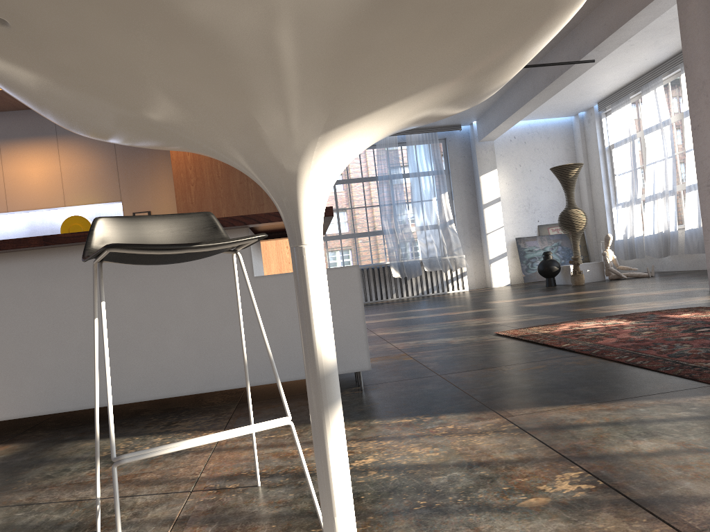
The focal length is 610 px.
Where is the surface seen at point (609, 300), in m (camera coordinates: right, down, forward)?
(2.61, 0.25, 7.00)

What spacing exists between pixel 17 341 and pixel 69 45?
2765 millimetres

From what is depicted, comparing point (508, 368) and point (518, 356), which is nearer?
point (508, 368)

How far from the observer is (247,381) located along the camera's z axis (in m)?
1.76

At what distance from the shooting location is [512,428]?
7.08 feet

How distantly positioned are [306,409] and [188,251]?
168 cm

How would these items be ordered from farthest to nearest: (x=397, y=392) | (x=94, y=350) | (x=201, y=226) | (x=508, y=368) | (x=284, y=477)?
(x=508, y=368)
(x=397, y=392)
(x=284, y=477)
(x=201, y=226)
(x=94, y=350)

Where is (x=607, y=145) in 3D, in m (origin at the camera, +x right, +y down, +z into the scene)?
(5.29, -3.15, 14.39)

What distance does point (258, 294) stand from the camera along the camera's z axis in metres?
3.12

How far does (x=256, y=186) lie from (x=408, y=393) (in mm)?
2836

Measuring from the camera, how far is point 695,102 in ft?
21.8

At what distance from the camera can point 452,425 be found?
7.52 ft

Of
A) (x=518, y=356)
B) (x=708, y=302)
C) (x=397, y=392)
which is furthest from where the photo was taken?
(x=708, y=302)

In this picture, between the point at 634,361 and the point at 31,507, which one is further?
the point at 634,361

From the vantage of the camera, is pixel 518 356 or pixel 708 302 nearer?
pixel 518 356

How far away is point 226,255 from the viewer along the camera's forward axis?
10.2 ft

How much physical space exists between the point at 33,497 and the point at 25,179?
434cm

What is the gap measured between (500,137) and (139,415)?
1329cm

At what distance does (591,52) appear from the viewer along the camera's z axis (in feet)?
29.4

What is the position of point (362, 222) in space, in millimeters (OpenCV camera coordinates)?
(-451, -1370, 14640)

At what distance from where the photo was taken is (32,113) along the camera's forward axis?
216 inches

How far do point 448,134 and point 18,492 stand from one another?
45.5 ft

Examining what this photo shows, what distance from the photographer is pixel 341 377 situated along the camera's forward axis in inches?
147
